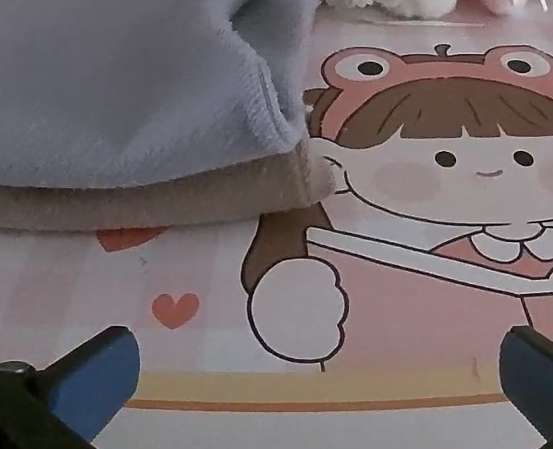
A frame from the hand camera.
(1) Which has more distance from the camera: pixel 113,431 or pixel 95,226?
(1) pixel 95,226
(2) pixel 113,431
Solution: 1
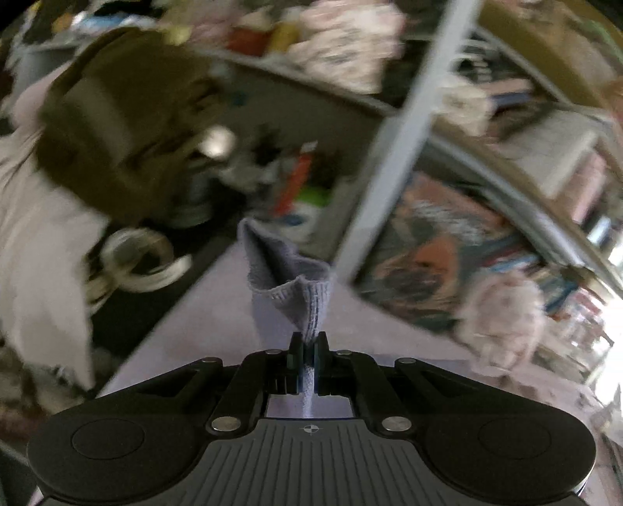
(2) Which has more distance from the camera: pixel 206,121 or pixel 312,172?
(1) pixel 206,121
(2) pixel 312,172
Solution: 2
